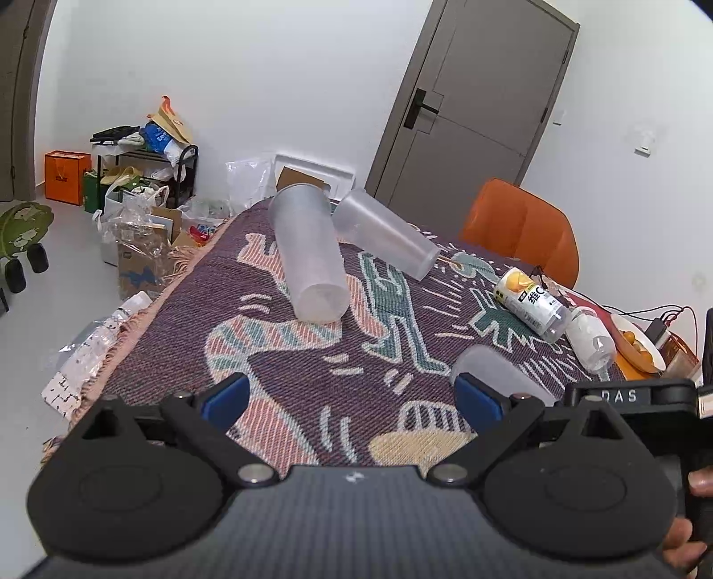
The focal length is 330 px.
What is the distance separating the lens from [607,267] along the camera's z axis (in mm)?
1030

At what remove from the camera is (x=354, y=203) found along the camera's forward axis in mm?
454

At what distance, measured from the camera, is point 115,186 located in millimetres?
1311

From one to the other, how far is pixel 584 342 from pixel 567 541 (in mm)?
498

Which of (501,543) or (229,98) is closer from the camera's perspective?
(501,543)

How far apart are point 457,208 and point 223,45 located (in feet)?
5.373

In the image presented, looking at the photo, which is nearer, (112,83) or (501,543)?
(501,543)

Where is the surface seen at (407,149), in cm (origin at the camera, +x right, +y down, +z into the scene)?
(29.0, -79.7, 165.4)

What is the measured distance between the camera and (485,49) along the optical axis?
1310 mm

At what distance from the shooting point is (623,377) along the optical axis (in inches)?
15.86

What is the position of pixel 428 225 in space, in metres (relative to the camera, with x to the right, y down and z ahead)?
(0.443, -0.421, 1.896)

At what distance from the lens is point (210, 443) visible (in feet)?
0.222

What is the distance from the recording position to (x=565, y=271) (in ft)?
3.016

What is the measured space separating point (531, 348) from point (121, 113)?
226.3 cm

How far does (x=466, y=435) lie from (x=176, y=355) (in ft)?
0.831

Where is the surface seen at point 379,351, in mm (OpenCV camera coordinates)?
(25, 53, 319)

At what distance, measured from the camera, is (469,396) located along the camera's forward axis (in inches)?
4.91

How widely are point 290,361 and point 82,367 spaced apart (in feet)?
1.600

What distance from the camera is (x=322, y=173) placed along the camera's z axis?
172.7cm

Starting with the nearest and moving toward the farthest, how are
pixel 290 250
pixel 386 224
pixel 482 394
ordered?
pixel 482 394 < pixel 290 250 < pixel 386 224

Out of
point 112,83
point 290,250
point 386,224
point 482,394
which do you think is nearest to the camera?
point 482,394

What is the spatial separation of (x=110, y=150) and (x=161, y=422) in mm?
1979

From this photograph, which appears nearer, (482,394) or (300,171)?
(482,394)
